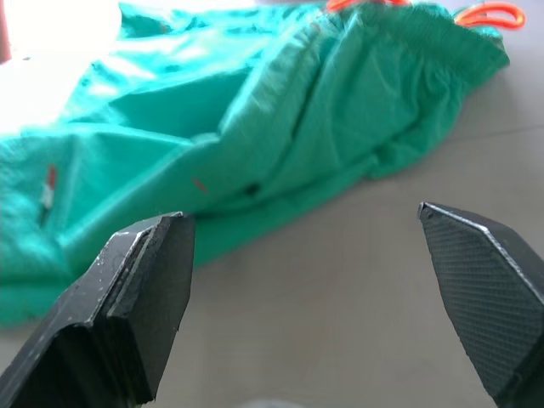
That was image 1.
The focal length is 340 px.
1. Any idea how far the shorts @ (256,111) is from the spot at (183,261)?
~100 mm
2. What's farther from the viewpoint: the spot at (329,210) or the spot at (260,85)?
the spot at (329,210)
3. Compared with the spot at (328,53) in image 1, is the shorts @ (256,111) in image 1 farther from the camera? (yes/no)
no
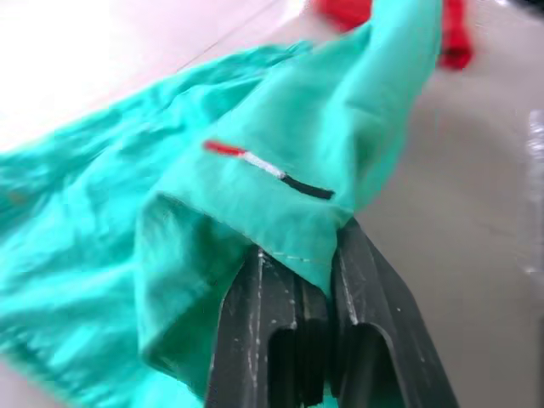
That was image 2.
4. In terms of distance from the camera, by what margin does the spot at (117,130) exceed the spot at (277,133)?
~145 mm
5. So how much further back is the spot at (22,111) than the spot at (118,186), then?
~50 mm
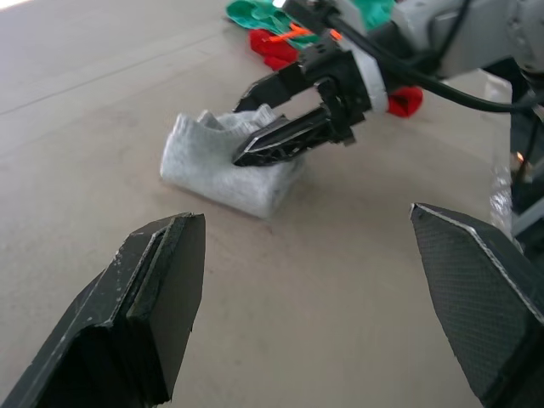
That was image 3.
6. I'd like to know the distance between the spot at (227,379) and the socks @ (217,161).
~133 mm
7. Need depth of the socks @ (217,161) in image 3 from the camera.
~228 mm
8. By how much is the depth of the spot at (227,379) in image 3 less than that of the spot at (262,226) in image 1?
39 mm
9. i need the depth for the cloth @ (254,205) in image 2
~71 mm
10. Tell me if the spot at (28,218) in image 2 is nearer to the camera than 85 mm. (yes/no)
no
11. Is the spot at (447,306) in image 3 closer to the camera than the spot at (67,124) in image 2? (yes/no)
yes
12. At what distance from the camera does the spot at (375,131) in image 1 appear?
~212 mm
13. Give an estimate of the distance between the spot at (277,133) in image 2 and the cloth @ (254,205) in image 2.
~36 mm
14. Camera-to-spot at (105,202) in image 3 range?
~210 mm
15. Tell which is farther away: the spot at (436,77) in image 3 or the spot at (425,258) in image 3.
the spot at (436,77) in image 3
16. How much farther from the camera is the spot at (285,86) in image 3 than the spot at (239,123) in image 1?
106 mm
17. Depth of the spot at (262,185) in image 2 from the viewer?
~75 mm
